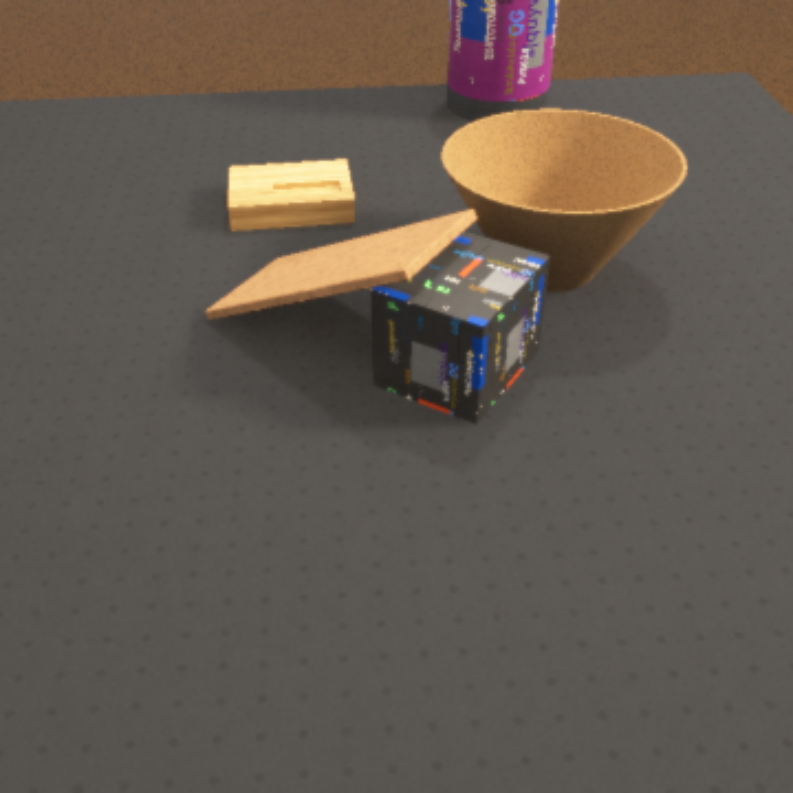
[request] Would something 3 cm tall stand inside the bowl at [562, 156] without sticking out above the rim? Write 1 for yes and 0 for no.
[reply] 1
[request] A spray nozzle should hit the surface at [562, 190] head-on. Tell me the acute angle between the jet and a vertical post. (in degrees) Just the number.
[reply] 60
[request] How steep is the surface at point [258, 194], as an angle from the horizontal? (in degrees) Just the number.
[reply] 2
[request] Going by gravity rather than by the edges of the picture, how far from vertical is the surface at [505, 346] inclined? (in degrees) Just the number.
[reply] 0
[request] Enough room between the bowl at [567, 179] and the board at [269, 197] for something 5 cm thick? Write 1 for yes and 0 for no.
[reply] 1
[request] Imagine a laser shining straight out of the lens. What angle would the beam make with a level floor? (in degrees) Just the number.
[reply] 39
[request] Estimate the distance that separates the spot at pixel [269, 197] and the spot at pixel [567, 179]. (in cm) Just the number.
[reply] 16
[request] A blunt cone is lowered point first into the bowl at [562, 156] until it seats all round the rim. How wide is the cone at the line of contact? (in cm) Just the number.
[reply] 11
